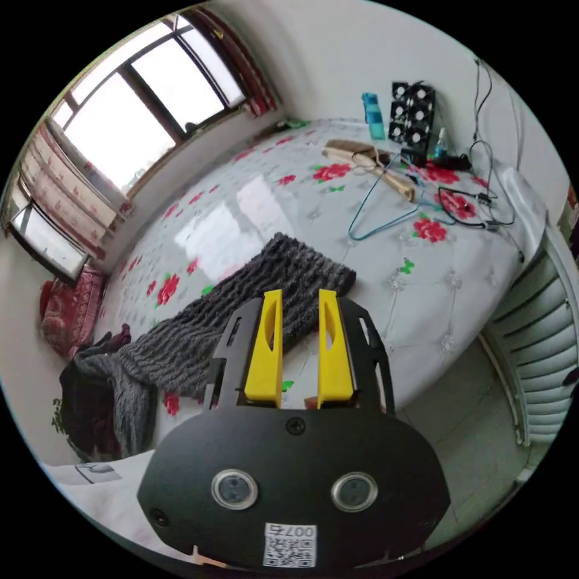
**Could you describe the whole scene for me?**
A black gripper with yellow fingers reaches over a white surface printed with red flowers, where a dark grey knitted textile is draped. A blue hanger, a blue bottle, some cables and a black rack-like object sit toward the far right side. Windows with patterned curtains let in light on the left, and a pale slatted chair stands at the right.

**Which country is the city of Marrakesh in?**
Morocco

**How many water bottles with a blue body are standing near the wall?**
There is one blue bottle standing near the wall.

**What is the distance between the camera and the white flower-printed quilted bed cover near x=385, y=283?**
32.0 centimeters

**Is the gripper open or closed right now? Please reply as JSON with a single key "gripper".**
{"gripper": "open"}

